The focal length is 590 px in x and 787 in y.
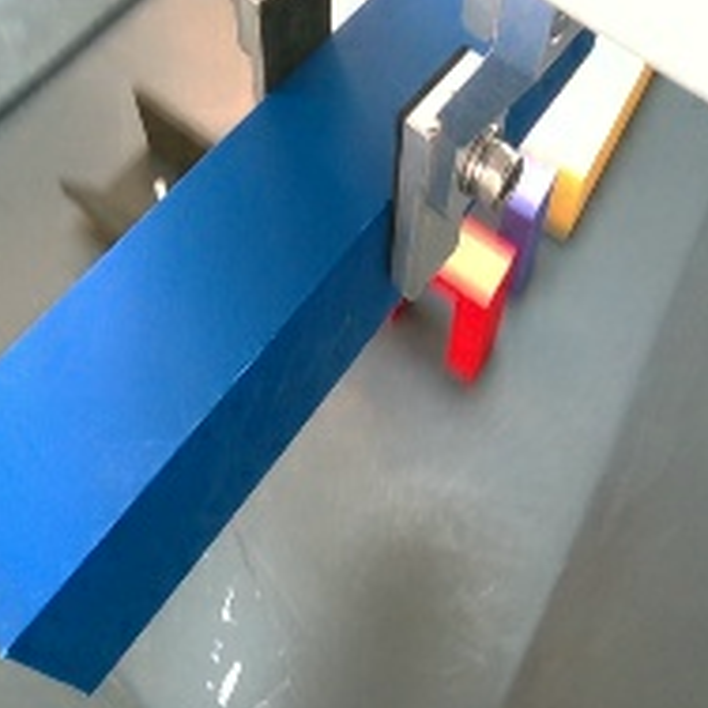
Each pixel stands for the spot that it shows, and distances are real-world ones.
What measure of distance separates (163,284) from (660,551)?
26.9 cm

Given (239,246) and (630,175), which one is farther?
(630,175)

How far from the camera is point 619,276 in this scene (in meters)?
0.42

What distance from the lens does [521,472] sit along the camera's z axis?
14.23 inches

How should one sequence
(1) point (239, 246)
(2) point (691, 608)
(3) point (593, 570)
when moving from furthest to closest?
(3) point (593, 570)
(2) point (691, 608)
(1) point (239, 246)

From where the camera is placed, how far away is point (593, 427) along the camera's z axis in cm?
37.3

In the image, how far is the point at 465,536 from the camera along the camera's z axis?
0.35m

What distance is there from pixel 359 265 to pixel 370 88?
0.04 meters

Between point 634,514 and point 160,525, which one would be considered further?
point 634,514

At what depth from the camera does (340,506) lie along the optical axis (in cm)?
35.5

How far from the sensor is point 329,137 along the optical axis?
0.13m

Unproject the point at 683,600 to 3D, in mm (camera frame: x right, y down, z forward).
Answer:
(143, 81, 266)

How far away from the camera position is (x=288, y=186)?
121 mm

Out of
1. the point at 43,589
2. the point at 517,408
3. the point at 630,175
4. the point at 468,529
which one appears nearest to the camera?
the point at 43,589

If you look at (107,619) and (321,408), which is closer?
(107,619)

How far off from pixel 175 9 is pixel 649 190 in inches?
17.92

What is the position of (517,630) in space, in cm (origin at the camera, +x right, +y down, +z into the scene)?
(8.8, 11.1, 32.5)

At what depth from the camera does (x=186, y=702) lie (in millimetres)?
311

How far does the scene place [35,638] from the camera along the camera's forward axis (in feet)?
0.29

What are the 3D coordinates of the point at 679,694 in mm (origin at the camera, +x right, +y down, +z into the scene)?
(129, 102, 244)

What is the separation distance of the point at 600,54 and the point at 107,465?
44.9cm

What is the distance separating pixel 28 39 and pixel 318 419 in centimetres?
40.9

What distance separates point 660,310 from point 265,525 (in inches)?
11.18
